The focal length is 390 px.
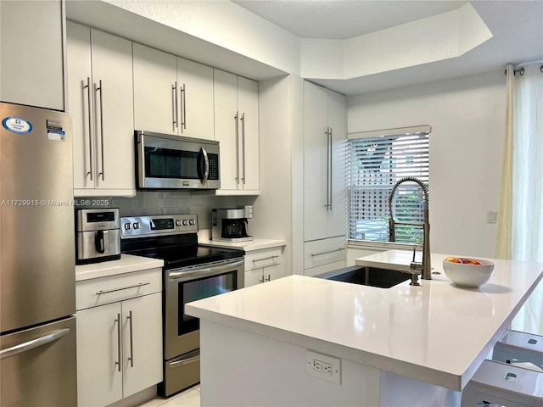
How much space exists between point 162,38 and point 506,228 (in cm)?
300

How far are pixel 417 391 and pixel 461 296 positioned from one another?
50cm

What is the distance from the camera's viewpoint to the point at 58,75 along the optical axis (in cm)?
186

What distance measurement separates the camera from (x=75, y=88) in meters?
2.36

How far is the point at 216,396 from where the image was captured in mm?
1438

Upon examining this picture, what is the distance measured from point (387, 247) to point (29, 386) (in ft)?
10.7

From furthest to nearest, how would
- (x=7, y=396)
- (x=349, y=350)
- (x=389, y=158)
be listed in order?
(x=389, y=158), (x=7, y=396), (x=349, y=350)

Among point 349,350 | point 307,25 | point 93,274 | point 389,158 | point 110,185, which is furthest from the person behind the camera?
point 389,158

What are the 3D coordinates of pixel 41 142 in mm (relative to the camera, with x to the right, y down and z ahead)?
(-1027, -275, 1767)

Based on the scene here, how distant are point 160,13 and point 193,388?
2433 mm

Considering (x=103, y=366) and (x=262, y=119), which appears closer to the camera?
(x=103, y=366)

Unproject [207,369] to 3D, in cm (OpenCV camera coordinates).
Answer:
(-24, 62, 147)

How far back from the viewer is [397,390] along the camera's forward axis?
1.15m

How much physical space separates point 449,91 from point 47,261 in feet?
11.5

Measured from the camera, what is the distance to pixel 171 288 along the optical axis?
2.53m

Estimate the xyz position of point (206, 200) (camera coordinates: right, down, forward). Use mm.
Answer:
(-591, -27, 3592)

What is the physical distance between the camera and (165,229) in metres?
3.13

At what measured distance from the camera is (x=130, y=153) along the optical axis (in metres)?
2.65

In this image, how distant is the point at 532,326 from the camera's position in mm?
3184

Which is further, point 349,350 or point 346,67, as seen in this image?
point 346,67

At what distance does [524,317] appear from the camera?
10.6 feet

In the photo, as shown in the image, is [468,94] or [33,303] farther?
[468,94]

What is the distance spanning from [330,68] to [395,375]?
3.04 meters
